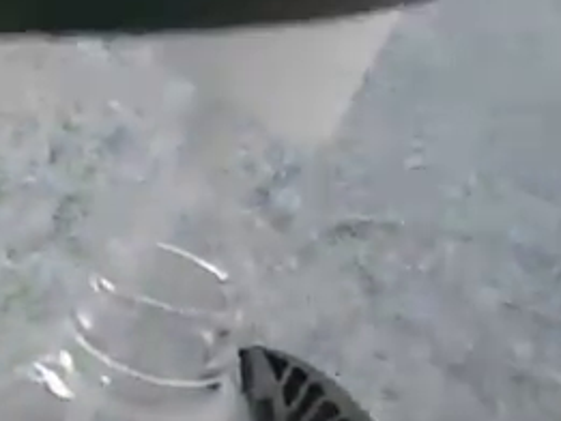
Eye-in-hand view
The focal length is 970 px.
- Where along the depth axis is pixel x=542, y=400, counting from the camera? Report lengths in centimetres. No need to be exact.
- 34 cm, roughly.
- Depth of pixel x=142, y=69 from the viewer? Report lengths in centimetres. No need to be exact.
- Around 35 cm.
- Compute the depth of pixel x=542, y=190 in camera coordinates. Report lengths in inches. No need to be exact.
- Close to 17 in.
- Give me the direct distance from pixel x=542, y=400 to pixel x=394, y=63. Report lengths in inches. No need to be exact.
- Looks like 7 in.
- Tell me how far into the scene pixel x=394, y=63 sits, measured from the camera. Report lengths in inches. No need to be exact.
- Estimated at 17 in.
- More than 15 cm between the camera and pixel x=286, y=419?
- no
